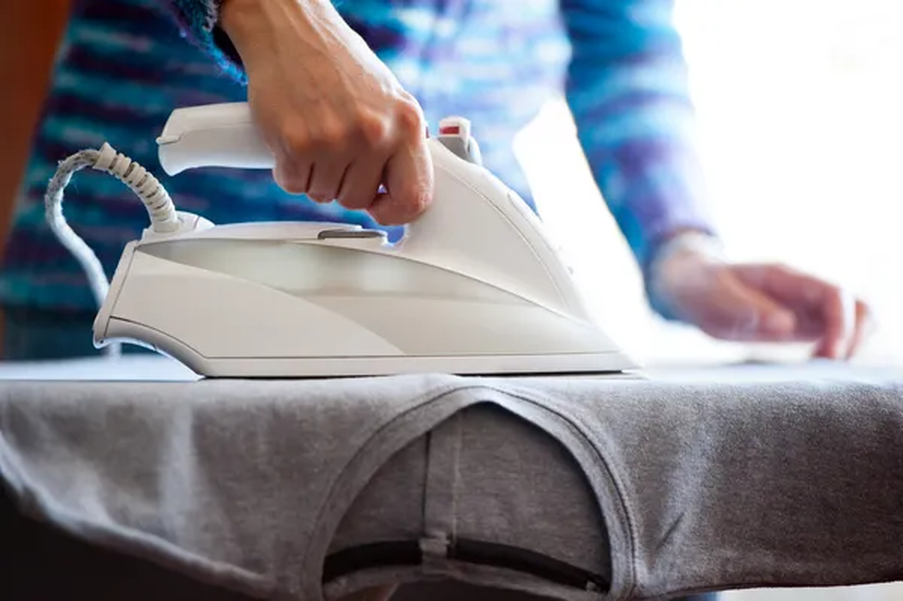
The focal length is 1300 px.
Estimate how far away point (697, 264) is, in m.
0.843
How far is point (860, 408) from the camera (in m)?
0.545
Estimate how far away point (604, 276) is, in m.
0.996
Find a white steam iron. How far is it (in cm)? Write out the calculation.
Pixel: (340, 274)
Edges: (60, 238), (634, 365)
Apparent span = √((634 − 60)² + (365 − 238)²) = 588 px
Real span ≈ 30.0 cm
Distance = focal length × real span / apparent span = 1300 × 30.0 / 588 = 66.3 cm
